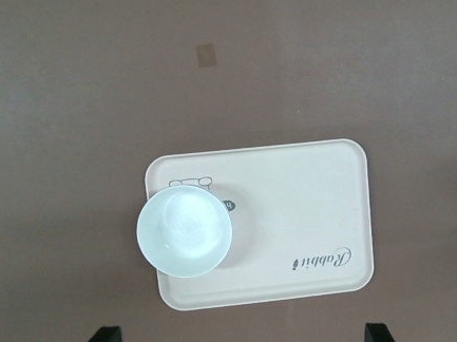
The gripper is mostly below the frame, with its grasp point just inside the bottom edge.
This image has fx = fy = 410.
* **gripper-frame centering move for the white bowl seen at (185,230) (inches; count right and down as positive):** (-4.2, 1.7)
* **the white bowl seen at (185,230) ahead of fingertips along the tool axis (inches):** 15.4
